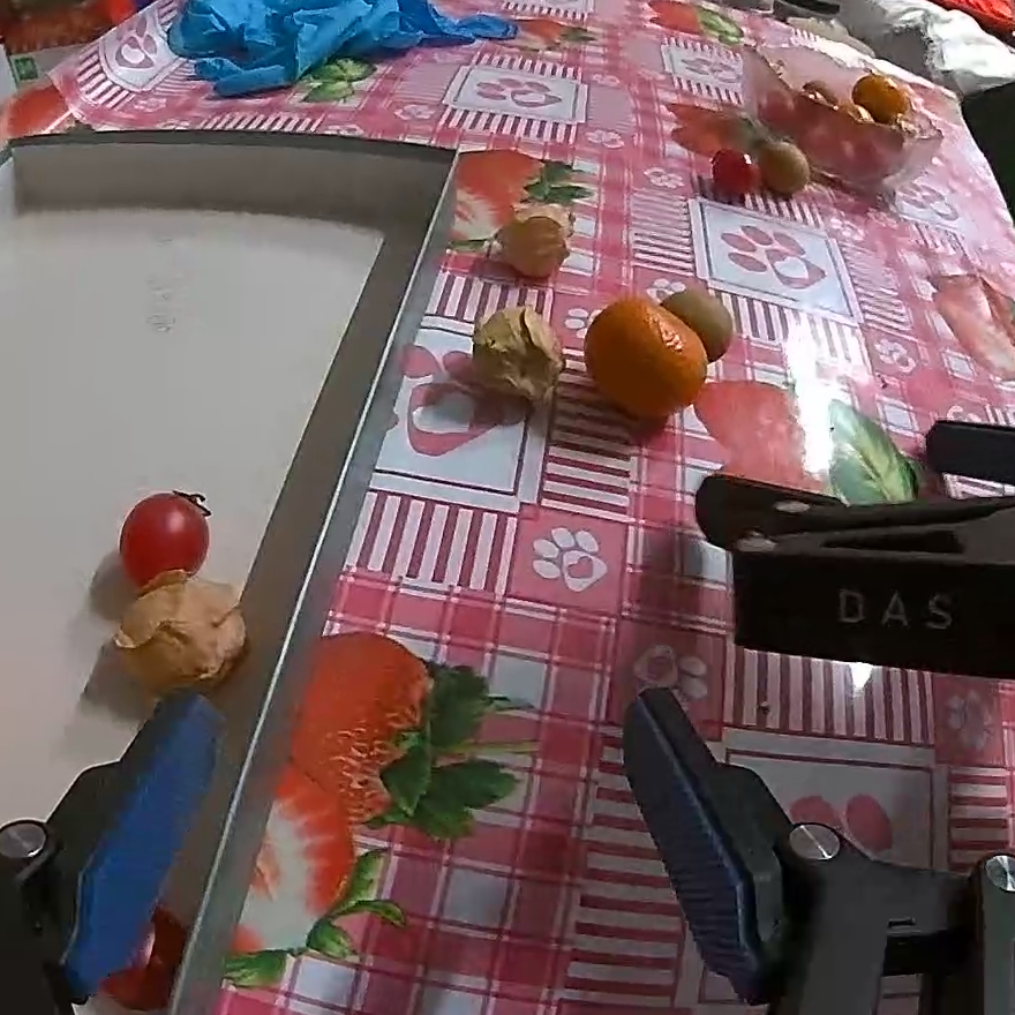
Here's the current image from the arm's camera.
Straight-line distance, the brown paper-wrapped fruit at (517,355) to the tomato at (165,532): 11 cm.
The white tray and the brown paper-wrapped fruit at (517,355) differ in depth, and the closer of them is the brown paper-wrapped fruit.
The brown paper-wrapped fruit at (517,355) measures 3 cm across.
